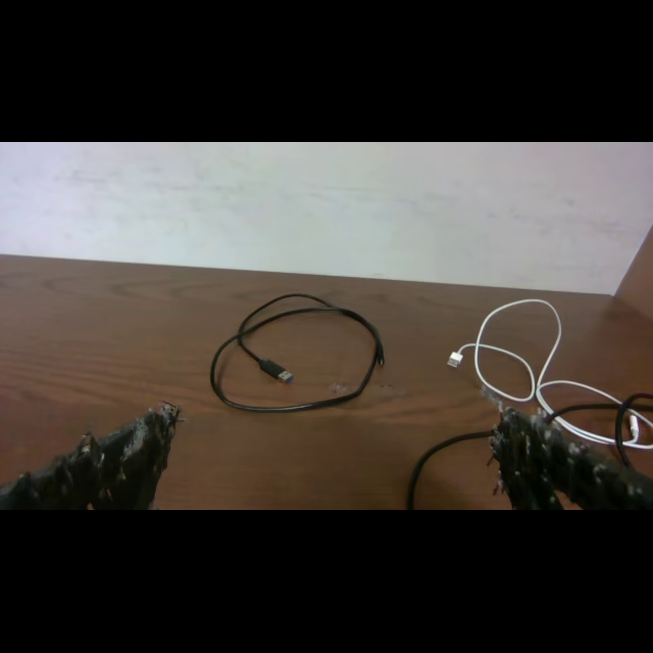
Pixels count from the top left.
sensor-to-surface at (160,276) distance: 0.56 metres
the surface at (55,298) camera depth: 0.48 metres
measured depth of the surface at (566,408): 0.35 metres
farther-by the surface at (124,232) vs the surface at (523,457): 0.50 metres
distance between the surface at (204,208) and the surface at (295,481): 0.47 metres
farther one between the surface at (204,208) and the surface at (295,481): the surface at (204,208)
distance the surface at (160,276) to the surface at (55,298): 0.15 metres
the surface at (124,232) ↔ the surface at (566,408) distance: 0.70 metres
